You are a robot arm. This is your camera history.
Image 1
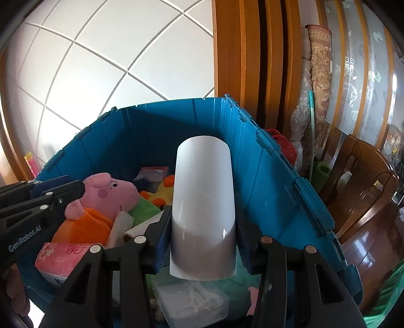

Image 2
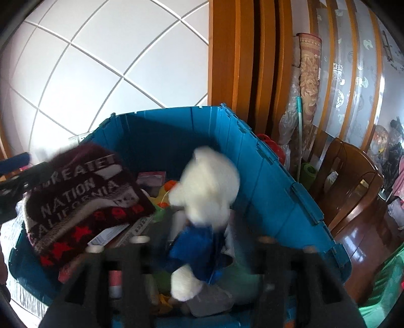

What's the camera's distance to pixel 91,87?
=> 564 millimetres
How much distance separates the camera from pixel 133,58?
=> 559 millimetres
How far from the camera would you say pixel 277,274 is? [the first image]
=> 49 millimetres
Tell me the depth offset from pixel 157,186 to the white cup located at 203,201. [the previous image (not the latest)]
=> -412 millimetres
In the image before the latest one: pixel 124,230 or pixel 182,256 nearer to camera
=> pixel 182,256
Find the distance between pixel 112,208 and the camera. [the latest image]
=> 186 millimetres
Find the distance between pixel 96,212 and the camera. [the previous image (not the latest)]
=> 190 millimetres
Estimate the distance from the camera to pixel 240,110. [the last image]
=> 752 millimetres
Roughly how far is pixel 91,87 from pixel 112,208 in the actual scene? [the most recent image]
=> 757 millimetres
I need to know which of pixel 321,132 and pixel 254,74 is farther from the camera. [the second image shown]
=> pixel 321,132
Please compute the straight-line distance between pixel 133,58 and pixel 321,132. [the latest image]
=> 1405 millimetres
